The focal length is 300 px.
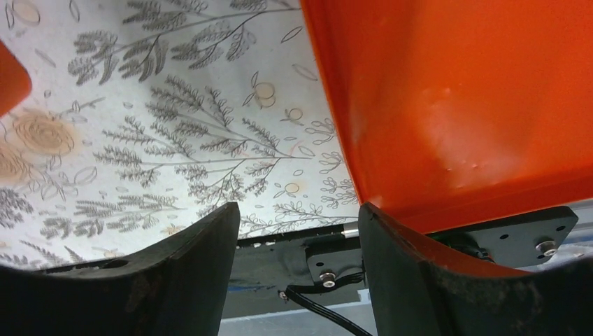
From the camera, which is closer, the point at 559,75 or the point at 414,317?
the point at 414,317

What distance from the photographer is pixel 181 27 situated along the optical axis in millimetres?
127

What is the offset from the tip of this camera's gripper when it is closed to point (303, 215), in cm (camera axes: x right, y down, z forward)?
(0.3, 1.2, 6.4)

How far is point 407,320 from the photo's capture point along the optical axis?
8.1 centimetres

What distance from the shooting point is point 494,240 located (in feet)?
0.757

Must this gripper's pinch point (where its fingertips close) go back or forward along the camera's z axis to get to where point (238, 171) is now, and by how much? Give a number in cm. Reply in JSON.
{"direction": "forward", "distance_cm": 3.3}

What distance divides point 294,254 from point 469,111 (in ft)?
0.525

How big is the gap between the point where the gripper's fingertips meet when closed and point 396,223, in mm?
53

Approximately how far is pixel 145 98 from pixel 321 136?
0.091 metres

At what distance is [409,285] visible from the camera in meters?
0.079

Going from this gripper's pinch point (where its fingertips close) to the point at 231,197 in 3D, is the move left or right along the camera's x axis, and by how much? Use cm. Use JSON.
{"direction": "left", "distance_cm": 4.4}

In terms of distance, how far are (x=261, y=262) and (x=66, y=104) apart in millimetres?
169

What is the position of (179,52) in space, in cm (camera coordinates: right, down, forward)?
(-5.3, -5.3, 13.3)

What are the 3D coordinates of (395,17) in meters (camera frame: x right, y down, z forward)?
(0.040, -0.065, 0.126)

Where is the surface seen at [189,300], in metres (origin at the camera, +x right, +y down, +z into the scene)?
(-0.031, 0.036, 0.084)

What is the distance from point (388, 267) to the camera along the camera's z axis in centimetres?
9.8

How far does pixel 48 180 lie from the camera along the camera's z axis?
7.10 inches

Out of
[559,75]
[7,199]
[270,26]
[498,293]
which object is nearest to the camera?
[498,293]

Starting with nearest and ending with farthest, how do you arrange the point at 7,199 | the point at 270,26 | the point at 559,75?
the point at 270,26 < the point at 559,75 < the point at 7,199

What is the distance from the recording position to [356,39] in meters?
0.132

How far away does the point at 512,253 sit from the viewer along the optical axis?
24.4 cm

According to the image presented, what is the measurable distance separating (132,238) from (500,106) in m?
0.253

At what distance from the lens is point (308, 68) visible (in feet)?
0.465

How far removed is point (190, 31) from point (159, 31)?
0.013 meters

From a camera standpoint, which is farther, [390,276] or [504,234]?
[504,234]

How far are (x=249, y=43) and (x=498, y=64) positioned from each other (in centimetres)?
11.8

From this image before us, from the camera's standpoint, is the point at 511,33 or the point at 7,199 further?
the point at 7,199
